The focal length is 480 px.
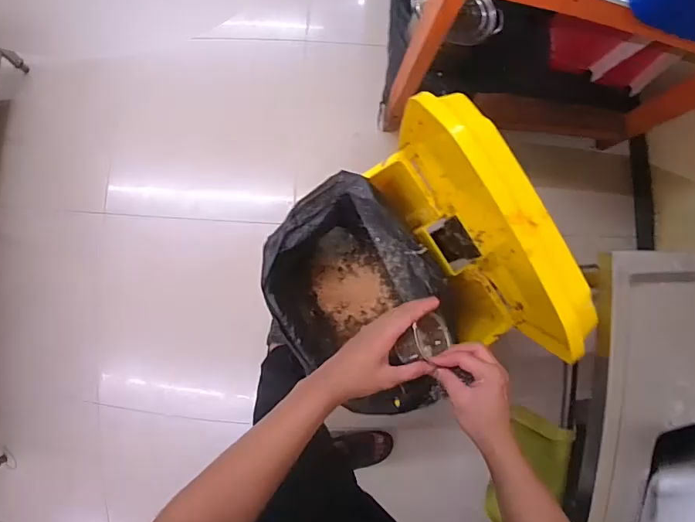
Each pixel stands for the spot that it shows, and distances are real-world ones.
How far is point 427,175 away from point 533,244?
1.332 ft

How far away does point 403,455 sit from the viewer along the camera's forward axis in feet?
4.627

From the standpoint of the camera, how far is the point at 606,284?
56.2 cm

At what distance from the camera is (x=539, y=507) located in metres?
0.426

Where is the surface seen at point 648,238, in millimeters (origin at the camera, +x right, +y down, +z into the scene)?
(1049, -48, 1427)

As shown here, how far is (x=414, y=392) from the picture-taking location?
851 mm

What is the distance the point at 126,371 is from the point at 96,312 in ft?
0.631

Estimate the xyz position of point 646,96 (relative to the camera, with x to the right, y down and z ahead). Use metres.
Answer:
(0.940, -0.486, 1.208)

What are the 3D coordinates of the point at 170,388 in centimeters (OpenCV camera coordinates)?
(-50.9, 37.8, 128.1)

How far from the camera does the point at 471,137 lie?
503mm

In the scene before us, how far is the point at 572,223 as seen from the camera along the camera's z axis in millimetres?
1612

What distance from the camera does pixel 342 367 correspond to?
1.762 ft

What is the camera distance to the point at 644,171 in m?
1.421

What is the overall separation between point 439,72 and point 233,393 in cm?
112.5

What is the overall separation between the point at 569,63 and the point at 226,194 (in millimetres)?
1162

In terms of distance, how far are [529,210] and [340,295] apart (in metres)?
0.655

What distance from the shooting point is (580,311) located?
1.668 ft
